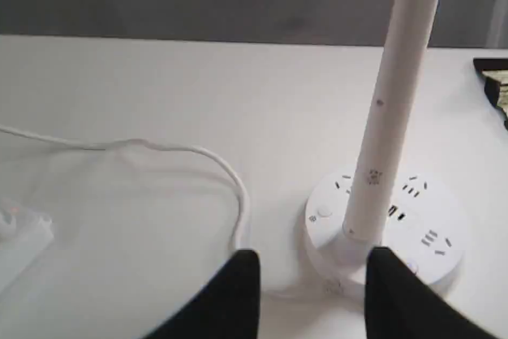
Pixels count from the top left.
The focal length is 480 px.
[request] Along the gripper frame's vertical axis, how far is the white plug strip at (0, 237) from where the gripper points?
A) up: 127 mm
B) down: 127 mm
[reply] B
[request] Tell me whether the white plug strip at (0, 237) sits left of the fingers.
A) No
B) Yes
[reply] B
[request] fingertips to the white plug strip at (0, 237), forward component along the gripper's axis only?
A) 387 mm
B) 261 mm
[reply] B
